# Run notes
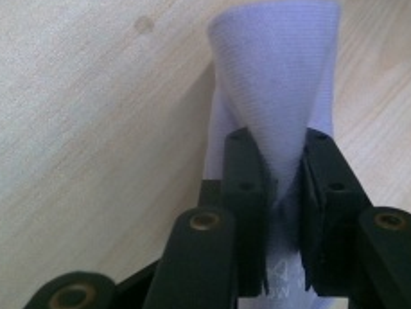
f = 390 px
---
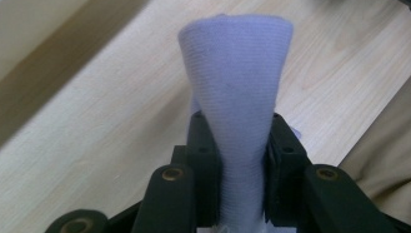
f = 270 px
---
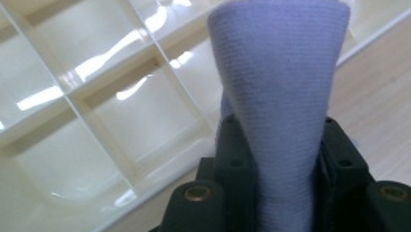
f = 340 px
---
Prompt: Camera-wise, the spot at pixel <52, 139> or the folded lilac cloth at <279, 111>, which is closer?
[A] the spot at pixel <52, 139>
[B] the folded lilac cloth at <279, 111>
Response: B

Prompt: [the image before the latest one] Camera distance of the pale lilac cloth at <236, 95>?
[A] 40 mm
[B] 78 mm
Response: B

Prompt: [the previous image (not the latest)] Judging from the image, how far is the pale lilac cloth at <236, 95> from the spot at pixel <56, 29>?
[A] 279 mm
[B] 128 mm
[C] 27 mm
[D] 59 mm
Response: B

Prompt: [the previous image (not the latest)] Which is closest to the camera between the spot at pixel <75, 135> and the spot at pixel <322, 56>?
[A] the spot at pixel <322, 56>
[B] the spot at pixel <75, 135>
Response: B

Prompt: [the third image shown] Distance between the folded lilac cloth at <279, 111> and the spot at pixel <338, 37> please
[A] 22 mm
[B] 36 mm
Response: A

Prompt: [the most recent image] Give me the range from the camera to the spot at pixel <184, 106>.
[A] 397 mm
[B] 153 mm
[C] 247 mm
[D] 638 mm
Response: C

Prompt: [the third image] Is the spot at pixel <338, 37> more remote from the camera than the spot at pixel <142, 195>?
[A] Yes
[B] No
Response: B

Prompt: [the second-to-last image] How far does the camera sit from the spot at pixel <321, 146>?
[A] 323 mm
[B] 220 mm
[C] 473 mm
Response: B

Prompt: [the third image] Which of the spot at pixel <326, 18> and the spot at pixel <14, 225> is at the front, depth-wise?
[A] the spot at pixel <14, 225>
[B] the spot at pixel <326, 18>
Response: B

